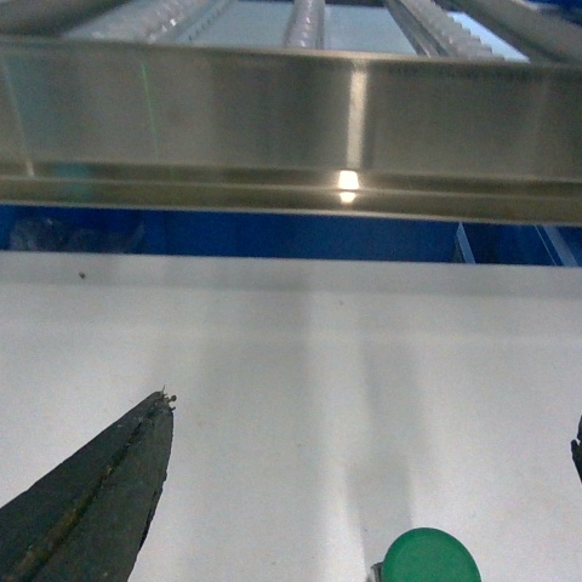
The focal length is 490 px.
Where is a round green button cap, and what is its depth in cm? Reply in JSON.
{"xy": [426, 554], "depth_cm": 18.6}
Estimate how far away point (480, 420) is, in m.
0.31
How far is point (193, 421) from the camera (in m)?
0.30
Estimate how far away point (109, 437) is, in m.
0.08
